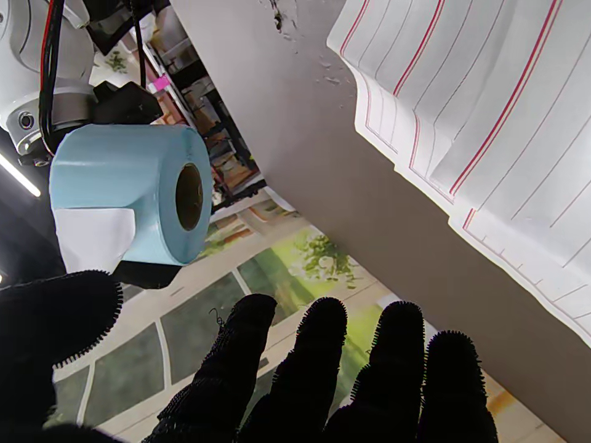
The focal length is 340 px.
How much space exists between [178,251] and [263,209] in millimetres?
797

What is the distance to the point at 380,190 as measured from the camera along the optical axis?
420 mm

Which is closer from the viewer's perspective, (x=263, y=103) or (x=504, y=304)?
(x=504, y=304)

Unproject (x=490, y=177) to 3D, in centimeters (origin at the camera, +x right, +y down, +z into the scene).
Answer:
(10.6, -2.4, 19.7)

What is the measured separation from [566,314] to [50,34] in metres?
0.42

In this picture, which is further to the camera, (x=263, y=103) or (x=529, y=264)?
(x=263, y=103)

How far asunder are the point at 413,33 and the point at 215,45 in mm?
552

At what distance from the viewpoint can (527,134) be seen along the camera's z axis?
0.605ft

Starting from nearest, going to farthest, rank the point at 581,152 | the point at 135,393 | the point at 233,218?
1. the point at 581,152
2. the point at 135,393
3. the point at 233,218

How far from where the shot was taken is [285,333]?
1.916 ft

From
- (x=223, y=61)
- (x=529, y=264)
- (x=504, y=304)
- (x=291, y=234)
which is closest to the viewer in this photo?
(x=529, y=264)

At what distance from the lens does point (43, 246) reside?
357.5 cm

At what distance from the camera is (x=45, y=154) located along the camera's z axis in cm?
25.2

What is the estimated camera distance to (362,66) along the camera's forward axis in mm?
262

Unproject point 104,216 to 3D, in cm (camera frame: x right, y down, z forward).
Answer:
(-10.6, -0.3, 17.7)

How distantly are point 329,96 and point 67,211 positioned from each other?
0.30 m

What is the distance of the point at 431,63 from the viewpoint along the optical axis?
8.95 inches

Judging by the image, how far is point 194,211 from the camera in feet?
0.72

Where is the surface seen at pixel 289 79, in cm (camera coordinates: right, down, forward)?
(-0.9, -18.9, 45.8)

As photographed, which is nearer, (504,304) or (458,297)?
(504,304)

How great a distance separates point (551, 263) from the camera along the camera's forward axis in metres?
0.18

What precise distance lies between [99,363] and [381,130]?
71.9 centimetres

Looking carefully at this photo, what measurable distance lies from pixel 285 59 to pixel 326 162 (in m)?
0.16
